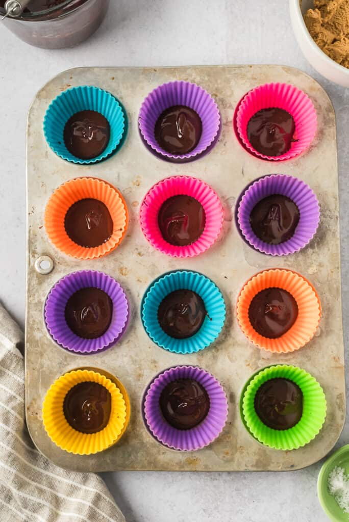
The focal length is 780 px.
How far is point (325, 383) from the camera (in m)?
0.66
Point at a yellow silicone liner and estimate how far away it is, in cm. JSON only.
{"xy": [73, 435], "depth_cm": 65.8}
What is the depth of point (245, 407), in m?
0.65
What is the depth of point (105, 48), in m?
0.70
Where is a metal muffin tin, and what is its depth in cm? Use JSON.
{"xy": [210, 262], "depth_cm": 66.1}
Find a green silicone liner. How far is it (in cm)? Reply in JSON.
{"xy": [307, 415], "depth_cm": 65.5}
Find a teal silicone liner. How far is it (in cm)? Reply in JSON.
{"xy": [204, 294], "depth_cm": 66.4}
